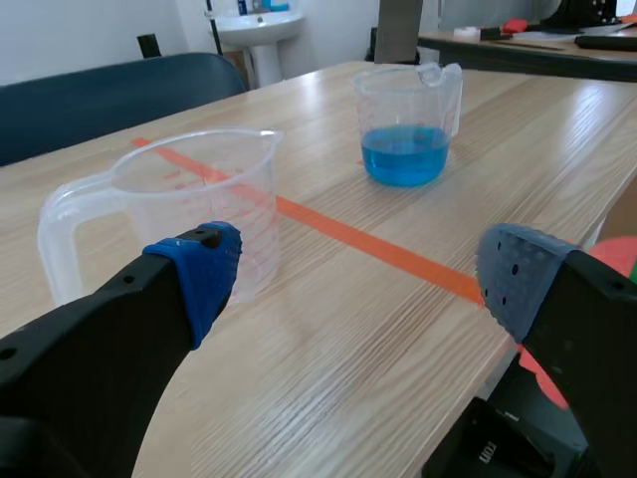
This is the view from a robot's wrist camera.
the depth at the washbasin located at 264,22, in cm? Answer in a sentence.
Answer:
I'd estimate 188.9cm.
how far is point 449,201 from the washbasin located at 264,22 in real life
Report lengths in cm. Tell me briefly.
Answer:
Best guess: 192.2cm.
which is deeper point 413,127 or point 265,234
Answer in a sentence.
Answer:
Point 413,127 is more distant.
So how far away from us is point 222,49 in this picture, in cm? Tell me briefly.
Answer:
197.1cm or so.
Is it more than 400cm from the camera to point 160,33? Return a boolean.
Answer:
False
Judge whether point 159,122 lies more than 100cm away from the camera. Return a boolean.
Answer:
False
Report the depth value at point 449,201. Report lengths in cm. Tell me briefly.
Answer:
32.8cm from the camera.
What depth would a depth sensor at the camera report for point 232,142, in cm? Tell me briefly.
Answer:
Around 25.2cm.
